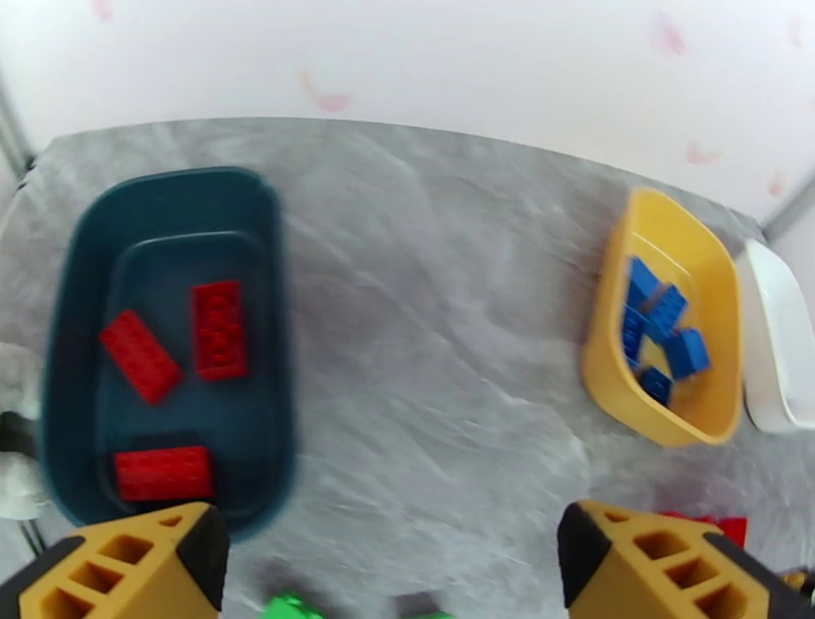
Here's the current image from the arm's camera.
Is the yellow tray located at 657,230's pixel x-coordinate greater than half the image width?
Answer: Yes.
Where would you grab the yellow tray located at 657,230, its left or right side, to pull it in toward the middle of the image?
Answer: Left.
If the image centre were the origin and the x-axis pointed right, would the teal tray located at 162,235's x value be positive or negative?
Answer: Negative.
